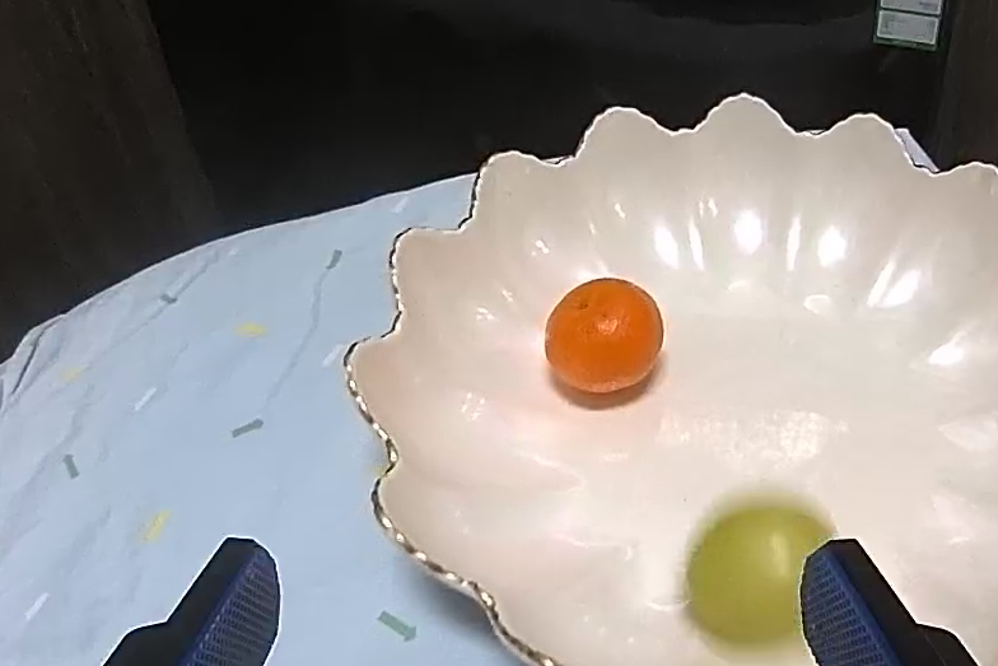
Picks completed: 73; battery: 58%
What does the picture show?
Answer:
A scalloped off-white bowl with a small orange citrus fruit and a blurry green round object sits on a pale blue patterned cloth, with two gripper fingers in the foreground.
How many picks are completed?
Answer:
73 picks are completed.
Teleop here, how wide is the small mandarin at (604,338) so I can set the jaws (cm)?
Answer:
4.5 centimeters
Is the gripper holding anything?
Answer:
No, the gripper is open and not holding anything, though a green round object is near its right finger.
